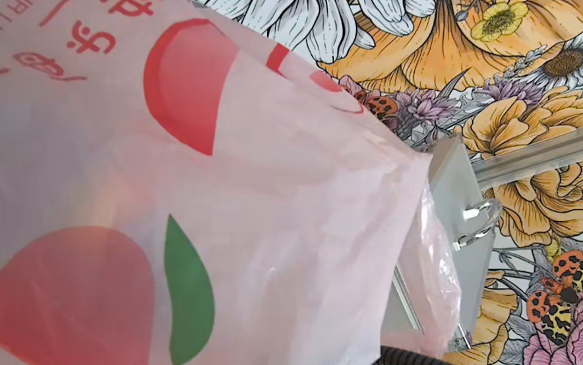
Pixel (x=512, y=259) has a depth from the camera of 79.7 cm.
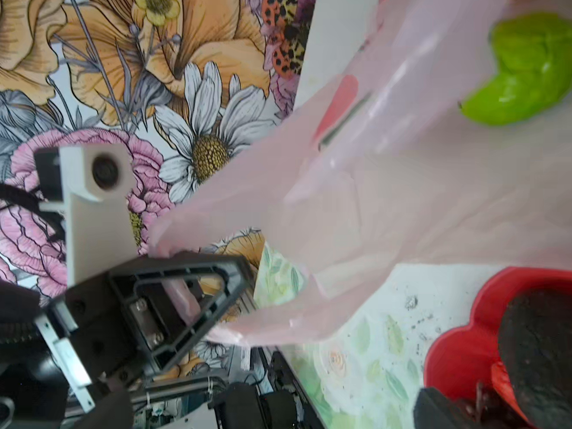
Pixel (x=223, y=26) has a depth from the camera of 54.3 cm.
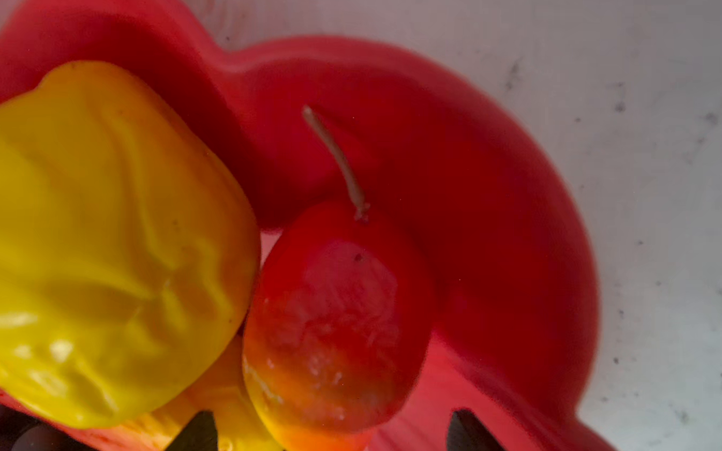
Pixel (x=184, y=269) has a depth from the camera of 7.3 cm.
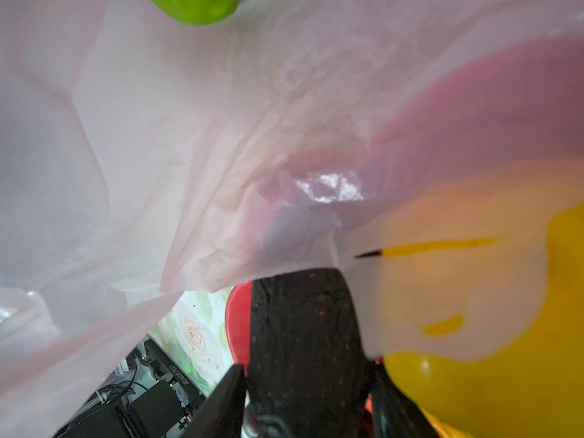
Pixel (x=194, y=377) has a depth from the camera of 37.6 cm.
